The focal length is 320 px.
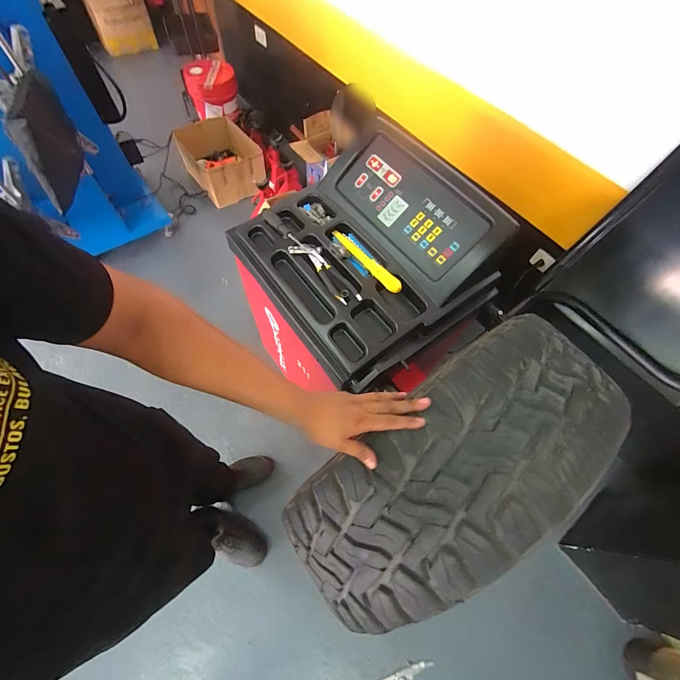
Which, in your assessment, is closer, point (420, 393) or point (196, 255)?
point (420, 393)

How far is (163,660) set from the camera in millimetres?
1053

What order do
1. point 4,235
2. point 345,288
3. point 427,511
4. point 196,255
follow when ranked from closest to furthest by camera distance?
point 4,235 → point 427,511 → point 345,288 → point 196,255

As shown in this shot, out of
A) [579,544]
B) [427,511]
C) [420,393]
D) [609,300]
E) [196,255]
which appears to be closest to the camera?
[427,511]

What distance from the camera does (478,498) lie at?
1.358ft

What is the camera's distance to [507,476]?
41.5 cm

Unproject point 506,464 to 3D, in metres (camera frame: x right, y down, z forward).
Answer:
(0.218, 0.164, 0.417)

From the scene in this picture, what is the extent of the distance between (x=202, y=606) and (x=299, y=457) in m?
0.60

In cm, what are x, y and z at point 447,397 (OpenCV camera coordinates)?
(15.2, 8.2, 45.1)

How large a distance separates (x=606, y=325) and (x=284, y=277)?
101.3 cm

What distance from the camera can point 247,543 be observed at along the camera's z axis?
114.1cm

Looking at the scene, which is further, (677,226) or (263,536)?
(263,536)

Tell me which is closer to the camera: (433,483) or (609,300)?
(433,483)

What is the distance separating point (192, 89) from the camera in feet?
6.65

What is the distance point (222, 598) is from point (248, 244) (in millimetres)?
1260

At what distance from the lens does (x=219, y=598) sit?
3.847 feet

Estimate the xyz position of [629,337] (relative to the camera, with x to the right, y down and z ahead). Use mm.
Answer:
(894, -7, 982)

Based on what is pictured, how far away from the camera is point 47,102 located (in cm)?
99.5

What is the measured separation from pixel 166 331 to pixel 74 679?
147.0 cm

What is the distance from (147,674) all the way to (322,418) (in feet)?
4.21

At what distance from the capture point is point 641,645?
1110 mm

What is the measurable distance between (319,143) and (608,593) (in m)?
2.32

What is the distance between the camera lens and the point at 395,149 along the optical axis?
0.82m
